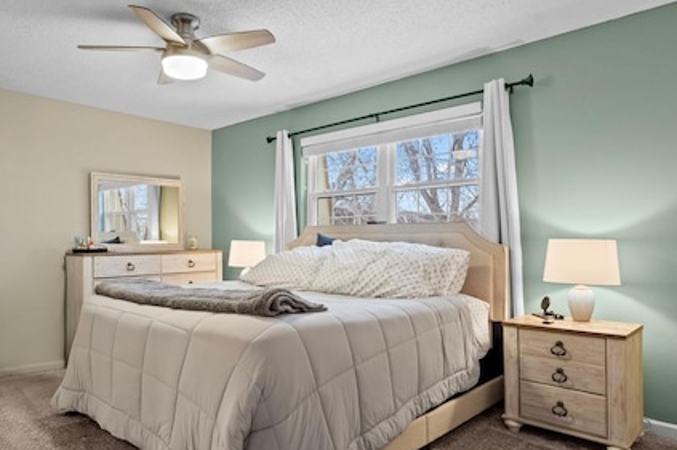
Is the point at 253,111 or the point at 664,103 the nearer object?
the point at 664,103

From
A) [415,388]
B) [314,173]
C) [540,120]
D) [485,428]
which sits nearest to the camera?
[415,388]

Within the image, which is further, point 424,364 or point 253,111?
point 253,111

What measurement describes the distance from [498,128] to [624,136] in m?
0.72

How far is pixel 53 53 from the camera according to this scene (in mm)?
3204

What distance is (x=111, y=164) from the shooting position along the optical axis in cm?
461

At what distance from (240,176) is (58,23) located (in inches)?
104

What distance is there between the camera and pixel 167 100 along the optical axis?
4.36 metres

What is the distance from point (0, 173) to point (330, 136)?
2.87 meters

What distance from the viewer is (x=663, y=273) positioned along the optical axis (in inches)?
114

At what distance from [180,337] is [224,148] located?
3770 millimetres

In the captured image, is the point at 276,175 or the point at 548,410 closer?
the point at 548,410

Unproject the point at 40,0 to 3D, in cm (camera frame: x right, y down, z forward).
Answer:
(-163, -123, 251)

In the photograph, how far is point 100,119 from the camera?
453cm

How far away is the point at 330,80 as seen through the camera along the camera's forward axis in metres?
4.05

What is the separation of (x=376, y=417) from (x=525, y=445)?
1.03 m

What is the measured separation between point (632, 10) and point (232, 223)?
387 centimetres

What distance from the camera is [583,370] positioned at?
263 cm

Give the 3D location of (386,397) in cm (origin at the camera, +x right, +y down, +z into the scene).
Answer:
(20, 76, 214)

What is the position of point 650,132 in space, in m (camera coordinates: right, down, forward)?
(1.73, -0.52, 2.96)

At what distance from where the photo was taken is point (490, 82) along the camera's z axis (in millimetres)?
3483

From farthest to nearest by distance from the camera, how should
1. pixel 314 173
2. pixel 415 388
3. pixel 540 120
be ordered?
pixel 314 173 > pixel 540 120 > pixel 415 388

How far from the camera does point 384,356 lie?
2.20 meters
